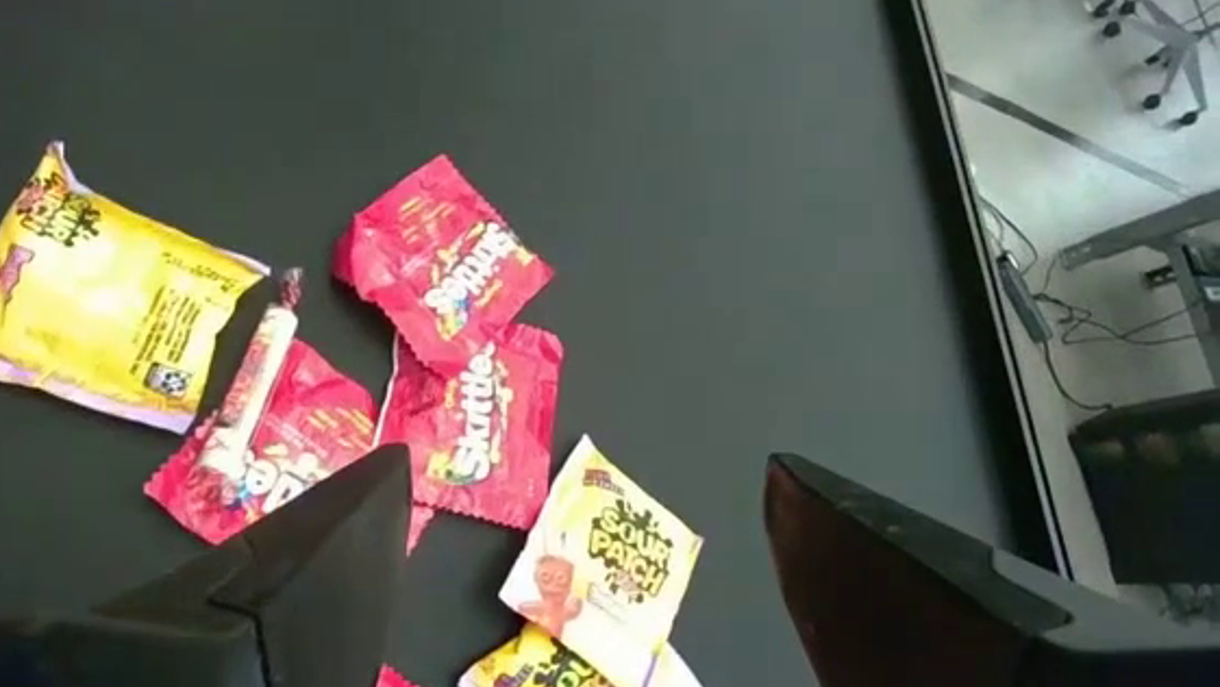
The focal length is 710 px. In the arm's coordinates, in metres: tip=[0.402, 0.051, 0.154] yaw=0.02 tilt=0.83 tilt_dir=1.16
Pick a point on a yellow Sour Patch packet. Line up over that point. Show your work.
Yellow Sour Patch packet: at (105, 296)
Going straight down, the gripper lands at: (374, 558)
Offset right in the image: about -0.095 m
Offset up in the image: about 0.072 m
Image right, in the arm's axes = (cos(yaw), sin(yaw)) = (cos(0.02), sin(0.02)) = (1.000, 0.020)
Image up, in the arm's axes = (-sin(yaw), cos(yaw)) = (-0.020, 1.000)
Move = offset right * image right + offset up * image up = -0.095 * (1.000, 0.020) + 0.072 * (-0.020, 1.000) = (-0.096, 0.070) m
New position = tip + move = (0.402, 0.051) + (-0.096, 0.070) = (0.306, 0.121) m
Distance to move = sqrt((-0.096)^2 + 0.070^2) = 0.119 m
Already lined up (within 0.02 m)? 0.119 >= 0.02, so no
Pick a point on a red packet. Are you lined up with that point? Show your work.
Red packet: at (468, 418)
Going straight down, the gripper lands at: (374, 558)
Offset right in the image: about 0.029 m
Offset up in the image: about 0.051 m
Image right, in the arm's axes = (cos(yaw), sin(yaw)) = (cos(0.02), sin(0.02)) = (1.000, 0.020)
Image up, in the arm's axes = (-sin(yaw), cos(yaw)) = (-0.020, 1.000)
Move = offset right * image right + offset up * image up = 0.029 * (1.000, 0.020) + 0.051 * (-0.020, 1.000) = (0.028, 0.052) m
New position = tip + move = (0.402, 0.051) + (0.028, 0.052) = (0.430, 0.103) m
Distance to move = sqrt(0.028^2 + 0.052^2) = 0.059 m
Lined up (within 0.02 m)? 0.059 >= 0.02, so no
